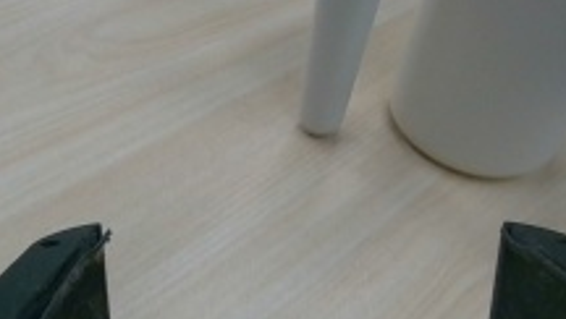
Prompt: The point at column 205, row 270 is less than 40 cm from camera, true?
Response: yes

Prompt: The point at column 341, row 79 is less than 30 cm from camera, true?
Response: yes

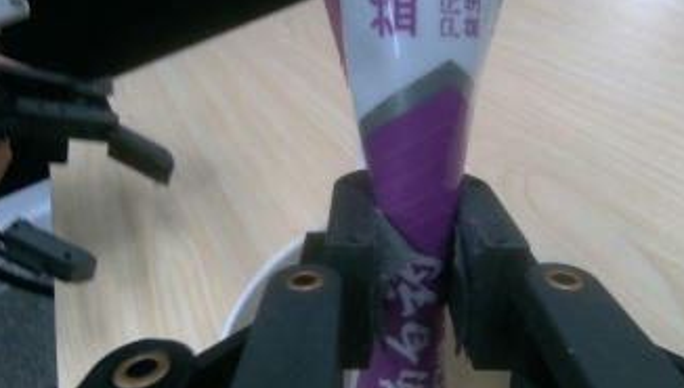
Prompt: The point at column 590, row 265 is less than 10 cm from camera, true?
Response: no

Prompt: The point at column 313, row 40 is less than 34 cm from camera, true?
Response: no

